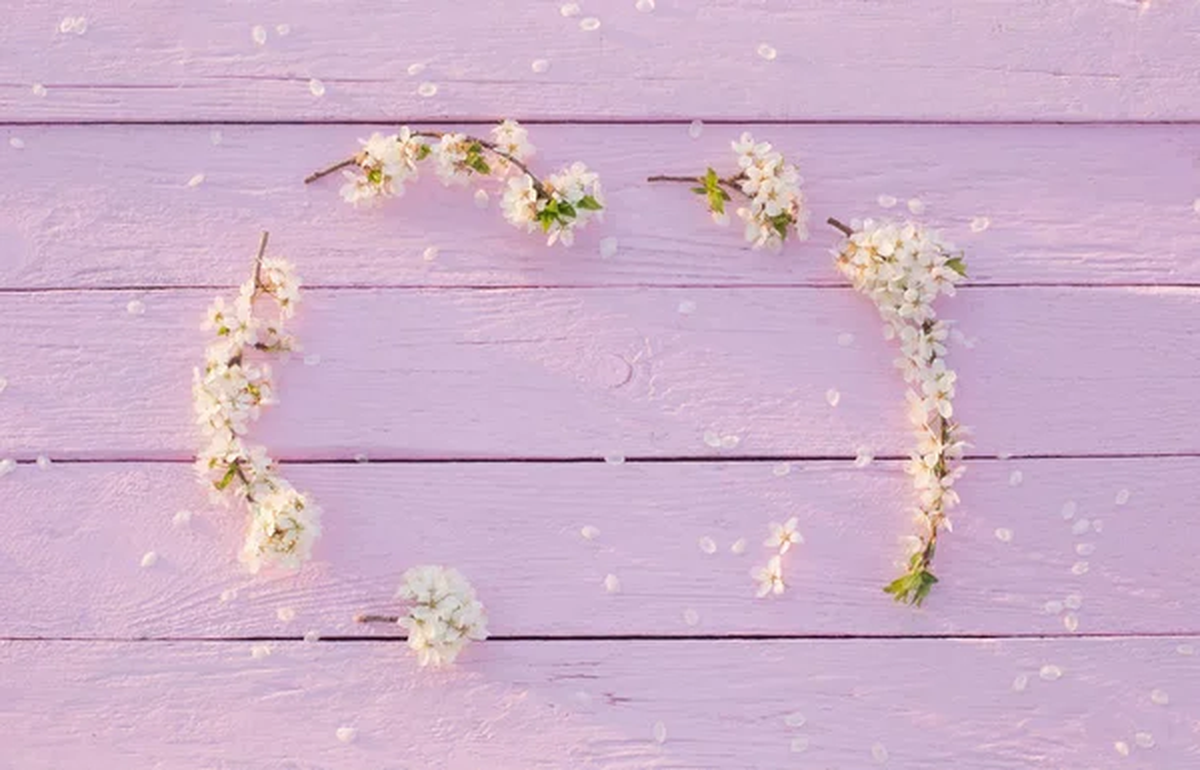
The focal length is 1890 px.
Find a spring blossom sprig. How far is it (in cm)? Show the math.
Location: (923, 365)
Endpoints: (899, 225), (923, 601)
Apparent size = sqrt((923 - 899)^2 + (601 - 225)^2) = 377 px
True size: about 23.0 cm
Depth = focal length * true size / apparent size = 1890 * 23.0 / 377 = 115.3 cm
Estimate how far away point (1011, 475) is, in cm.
117.0
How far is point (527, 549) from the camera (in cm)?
116.7
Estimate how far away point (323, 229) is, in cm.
117.5
